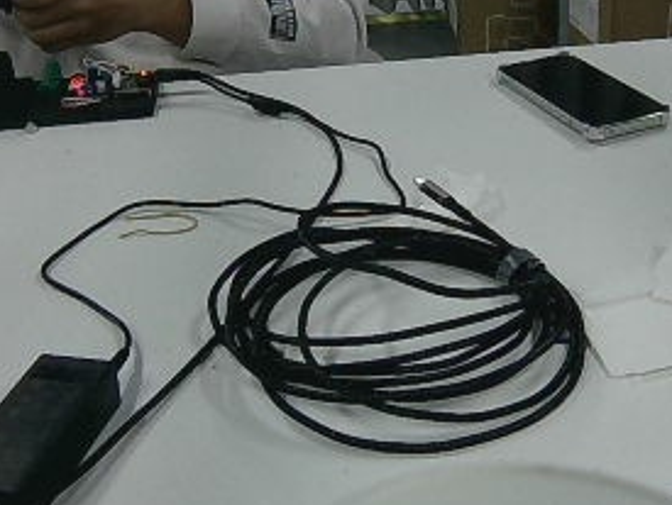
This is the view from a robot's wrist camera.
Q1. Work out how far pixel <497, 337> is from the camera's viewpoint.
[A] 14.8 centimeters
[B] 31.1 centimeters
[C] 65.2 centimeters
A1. C

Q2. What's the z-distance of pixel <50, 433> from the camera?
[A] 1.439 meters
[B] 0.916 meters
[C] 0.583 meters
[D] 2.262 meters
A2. C

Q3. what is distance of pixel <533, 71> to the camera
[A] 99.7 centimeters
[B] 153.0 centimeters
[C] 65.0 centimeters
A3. A

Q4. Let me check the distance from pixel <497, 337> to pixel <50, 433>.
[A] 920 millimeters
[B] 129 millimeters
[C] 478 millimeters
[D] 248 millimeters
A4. D

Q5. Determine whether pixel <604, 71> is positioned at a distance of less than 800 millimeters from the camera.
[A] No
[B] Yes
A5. A

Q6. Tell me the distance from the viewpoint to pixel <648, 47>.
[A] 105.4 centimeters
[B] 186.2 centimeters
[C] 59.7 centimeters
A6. A

